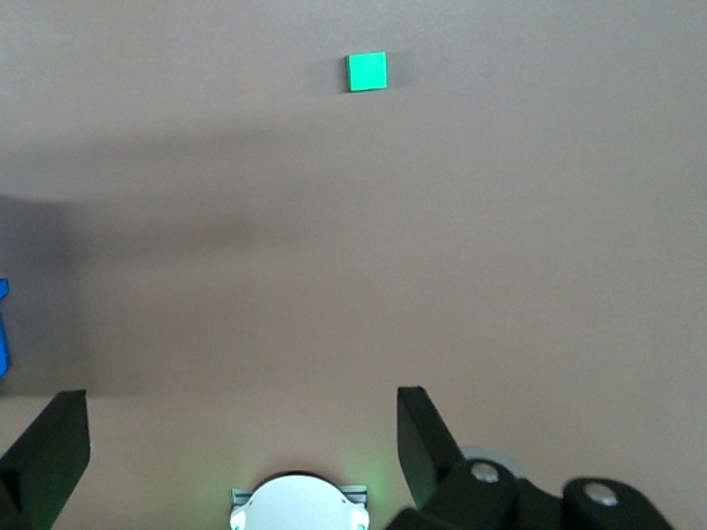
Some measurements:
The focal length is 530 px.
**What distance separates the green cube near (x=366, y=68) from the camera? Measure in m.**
About 0.519 m.

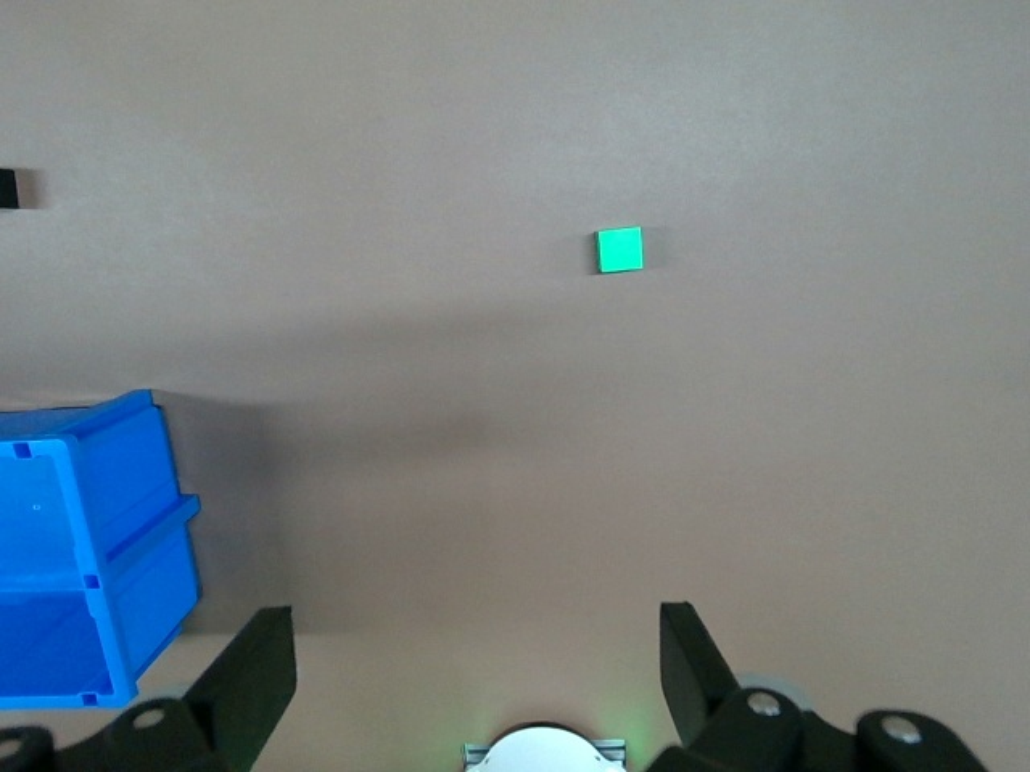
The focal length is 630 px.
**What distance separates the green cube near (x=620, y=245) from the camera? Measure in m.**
About 0.529 m.

